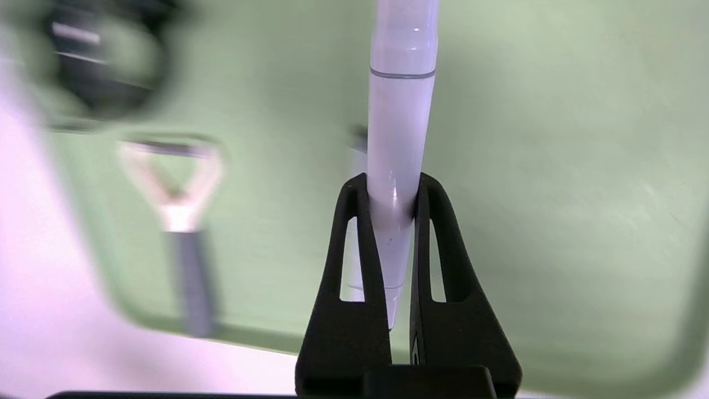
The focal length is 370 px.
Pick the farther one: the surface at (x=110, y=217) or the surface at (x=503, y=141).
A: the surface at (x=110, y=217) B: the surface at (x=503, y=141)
A
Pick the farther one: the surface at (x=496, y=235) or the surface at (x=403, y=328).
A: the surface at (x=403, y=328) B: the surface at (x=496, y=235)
A
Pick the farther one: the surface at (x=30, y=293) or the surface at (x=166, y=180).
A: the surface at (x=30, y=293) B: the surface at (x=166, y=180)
A
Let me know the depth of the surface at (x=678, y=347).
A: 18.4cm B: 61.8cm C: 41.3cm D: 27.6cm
A
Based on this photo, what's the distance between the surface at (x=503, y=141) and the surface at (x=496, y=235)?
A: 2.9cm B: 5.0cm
B
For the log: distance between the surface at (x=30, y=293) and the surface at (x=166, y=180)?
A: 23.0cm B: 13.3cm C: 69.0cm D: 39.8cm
A
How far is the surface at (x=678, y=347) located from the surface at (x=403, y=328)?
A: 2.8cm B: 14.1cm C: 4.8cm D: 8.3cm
B
